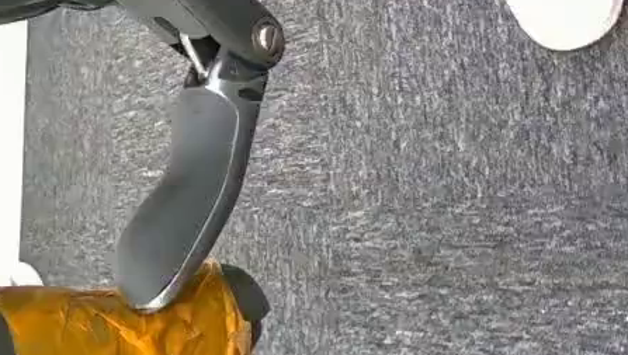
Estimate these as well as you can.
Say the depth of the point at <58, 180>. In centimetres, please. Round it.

118 centimetres.

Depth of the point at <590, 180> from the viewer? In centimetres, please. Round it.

54 centimetres.

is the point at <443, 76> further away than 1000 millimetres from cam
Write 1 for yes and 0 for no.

0

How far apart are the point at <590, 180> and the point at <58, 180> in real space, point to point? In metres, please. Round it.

0.99 metres.

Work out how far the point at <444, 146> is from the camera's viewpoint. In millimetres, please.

630 millimetres.

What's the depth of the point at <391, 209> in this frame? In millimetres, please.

669 millimetres.

